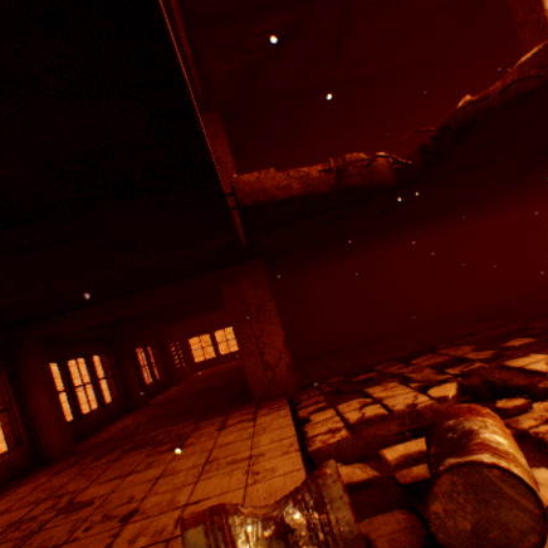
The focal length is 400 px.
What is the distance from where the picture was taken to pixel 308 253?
9.09 meters

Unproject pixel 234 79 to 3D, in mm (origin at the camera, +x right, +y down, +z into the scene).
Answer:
(-667, -3345, 7562)

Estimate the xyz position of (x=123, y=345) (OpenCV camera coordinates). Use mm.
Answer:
(-4678, 2289, 12695)

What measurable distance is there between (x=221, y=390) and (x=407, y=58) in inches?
351

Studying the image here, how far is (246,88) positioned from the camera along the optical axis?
7.91 meters

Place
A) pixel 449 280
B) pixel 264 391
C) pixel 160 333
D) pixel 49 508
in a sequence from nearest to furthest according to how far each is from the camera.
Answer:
pixel 49 508 → pixel 264 391 → pixel 449 280 → pixel 160 333

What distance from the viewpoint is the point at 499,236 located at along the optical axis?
522 inches

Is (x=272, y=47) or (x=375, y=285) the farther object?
(x=375, y=285)

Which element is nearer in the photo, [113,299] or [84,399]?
[113,299]

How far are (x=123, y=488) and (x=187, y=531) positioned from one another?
3273 millimetres

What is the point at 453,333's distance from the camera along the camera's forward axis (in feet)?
28.8

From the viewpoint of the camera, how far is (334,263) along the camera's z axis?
12701 millimetres

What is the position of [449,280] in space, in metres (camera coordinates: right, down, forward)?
(5.81, 0.28, 13.05)

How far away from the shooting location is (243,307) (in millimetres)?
7897

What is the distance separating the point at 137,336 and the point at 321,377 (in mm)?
9366

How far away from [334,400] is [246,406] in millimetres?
1788

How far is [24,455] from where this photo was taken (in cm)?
712

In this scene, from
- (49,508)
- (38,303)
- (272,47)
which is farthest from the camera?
(272,47)

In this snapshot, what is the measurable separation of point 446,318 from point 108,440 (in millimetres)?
9924

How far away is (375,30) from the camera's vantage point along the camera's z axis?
290 inches

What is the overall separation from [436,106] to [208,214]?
9.06 m

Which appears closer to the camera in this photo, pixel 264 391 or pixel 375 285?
pixel 264 391

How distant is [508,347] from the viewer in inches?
239
